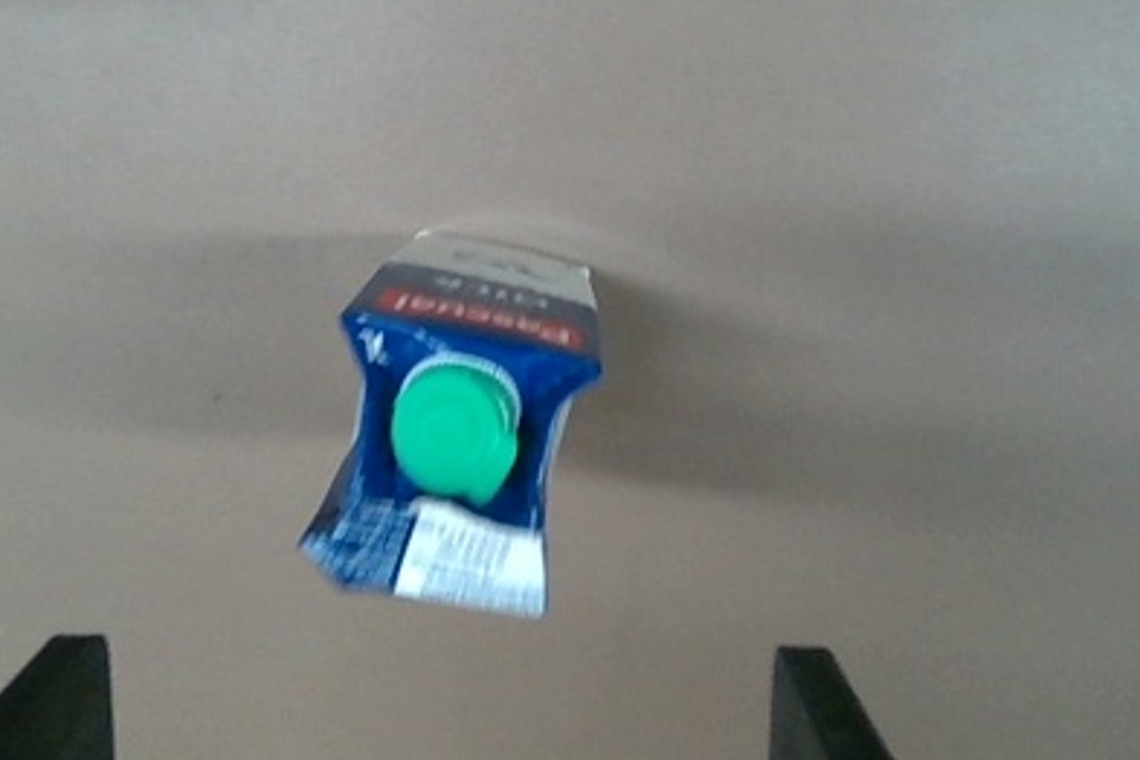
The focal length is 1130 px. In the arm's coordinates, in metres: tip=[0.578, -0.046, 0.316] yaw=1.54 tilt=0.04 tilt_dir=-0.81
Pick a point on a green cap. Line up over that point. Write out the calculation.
Green cap: pixel (456, 413)
Where the gripper would land: (487, 471)
Gap right in the image ≈ -0.007 m
Gap up in the image ≈ 0.015 m
Image right, in the arm's axes = (cos(yaw), sin(yaw)) = (cos(1.54), sin(1.54)) = (0.031, 1.000)
Image up, in the arm's axes = (-sin(yaw), cos(yaw)) = (-1.000, 0.031)
Move = gap right × image right + gap up × image up = -0.007 × (0.031, 1.000) + 0.015 × (-1.000, 0.031) = (-0.015, -0.007) m
Goal = tip + move = (0.578, -0.046) + (-0.015, -0.007) = (0.563, -0.053) m
Length of the move = √((-0.015)² + (-0.007)²) = 0.017 m
Lined up already (within 0.02 m)? 0.017 < 0.02, so yes
